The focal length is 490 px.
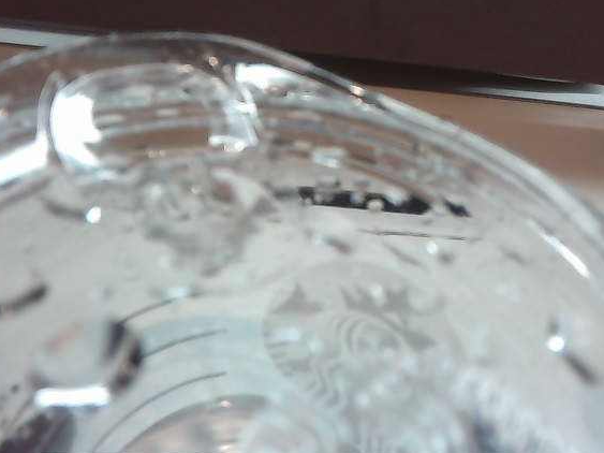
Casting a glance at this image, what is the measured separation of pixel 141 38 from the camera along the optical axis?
1.038ft

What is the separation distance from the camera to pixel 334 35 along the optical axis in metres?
0.318

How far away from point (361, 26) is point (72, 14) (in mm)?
183

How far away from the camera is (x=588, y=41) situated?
0.319m

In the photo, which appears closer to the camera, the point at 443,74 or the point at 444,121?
the point at 444,121

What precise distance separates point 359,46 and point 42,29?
207mm

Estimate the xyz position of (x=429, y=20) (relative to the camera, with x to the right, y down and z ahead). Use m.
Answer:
(0.082, -0.131, 0.310)

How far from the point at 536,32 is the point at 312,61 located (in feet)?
0.484

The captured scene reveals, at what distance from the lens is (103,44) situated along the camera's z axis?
0.318 meters

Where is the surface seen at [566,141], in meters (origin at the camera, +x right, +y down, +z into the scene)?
(0.171, -0.055, 0.313)

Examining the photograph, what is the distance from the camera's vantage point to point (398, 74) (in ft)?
1.127

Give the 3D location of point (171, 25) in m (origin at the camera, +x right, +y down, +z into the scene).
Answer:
(-0.083, -0.129, 0.312)

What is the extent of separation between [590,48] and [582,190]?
0.389 ft

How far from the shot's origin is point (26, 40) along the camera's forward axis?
1.058ft

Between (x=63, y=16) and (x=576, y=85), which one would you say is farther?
(x=576, y=85)

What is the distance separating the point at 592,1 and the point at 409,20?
0.372 feet

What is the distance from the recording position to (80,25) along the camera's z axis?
12.39 inches

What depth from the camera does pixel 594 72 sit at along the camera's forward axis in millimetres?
335

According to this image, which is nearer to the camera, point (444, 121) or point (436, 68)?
point (444, 121)

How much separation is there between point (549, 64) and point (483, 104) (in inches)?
1.94

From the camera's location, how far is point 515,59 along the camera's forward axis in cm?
32.9
